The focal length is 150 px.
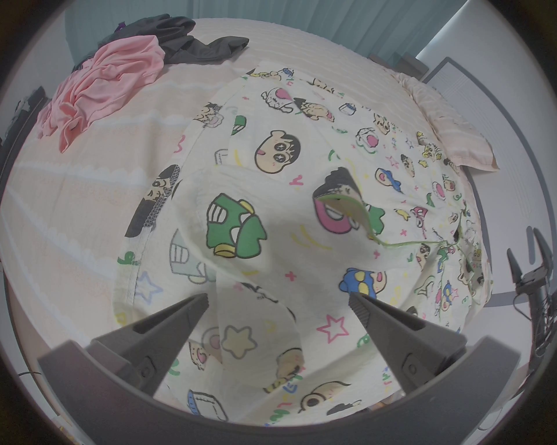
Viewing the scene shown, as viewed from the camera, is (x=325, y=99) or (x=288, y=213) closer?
(x=288, y=213)

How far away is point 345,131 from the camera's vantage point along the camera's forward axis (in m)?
0.163

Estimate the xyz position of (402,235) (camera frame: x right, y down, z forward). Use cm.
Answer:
(13.6, 1.5, 13.4)

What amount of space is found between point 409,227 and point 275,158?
6.63 inches

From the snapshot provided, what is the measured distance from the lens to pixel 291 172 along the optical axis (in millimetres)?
123

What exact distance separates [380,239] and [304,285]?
0.295 ft

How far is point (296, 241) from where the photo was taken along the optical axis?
112mm

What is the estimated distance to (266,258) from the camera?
105 millimetres

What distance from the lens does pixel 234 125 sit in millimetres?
129

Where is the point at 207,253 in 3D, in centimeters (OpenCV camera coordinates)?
(-4.9, 2.1, 9.7)

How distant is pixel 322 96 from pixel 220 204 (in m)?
0.221

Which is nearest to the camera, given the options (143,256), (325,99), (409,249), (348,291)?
(143,256)

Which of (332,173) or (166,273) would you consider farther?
(332,173)

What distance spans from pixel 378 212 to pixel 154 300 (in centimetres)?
20.8

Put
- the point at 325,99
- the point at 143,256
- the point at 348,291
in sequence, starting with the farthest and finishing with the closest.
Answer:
the point at 325,99
the point at 348,291
the point at 143,256

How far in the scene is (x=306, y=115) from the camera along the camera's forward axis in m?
0.161

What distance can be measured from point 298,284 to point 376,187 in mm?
134

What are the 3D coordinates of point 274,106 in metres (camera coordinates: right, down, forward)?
(-0.004, -0.128, 0.139)

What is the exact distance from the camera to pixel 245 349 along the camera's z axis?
0.080 m

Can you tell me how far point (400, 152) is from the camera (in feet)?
0.637

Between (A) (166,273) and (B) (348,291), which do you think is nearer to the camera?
(A) (166,273)

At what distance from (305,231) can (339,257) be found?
0.036 m

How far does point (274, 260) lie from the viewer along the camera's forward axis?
105 millimetres
